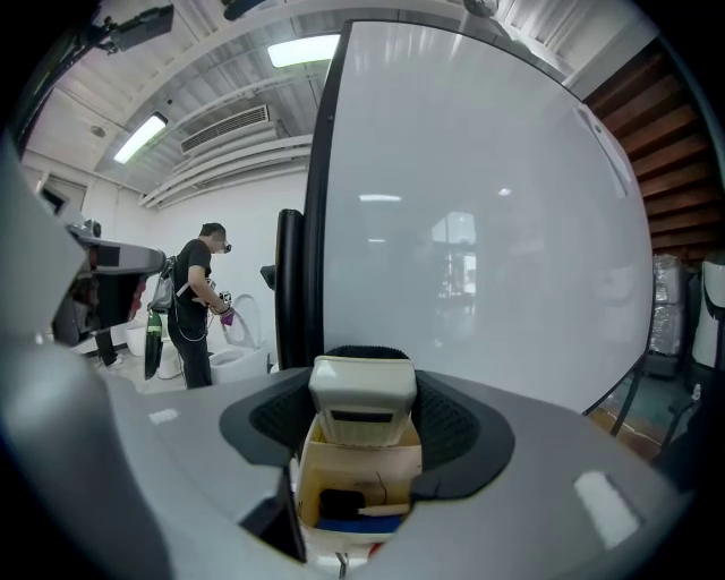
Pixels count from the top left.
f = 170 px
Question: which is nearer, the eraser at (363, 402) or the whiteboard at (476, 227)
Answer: the eraser

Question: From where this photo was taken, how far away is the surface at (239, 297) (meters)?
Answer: 1.652 meters

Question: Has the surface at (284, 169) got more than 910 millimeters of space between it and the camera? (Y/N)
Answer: Y

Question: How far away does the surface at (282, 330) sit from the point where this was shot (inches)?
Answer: 5.2 inches

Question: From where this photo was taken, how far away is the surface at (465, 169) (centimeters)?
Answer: 13.8 centimeters

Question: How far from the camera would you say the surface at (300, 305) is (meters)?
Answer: 0.138 meters

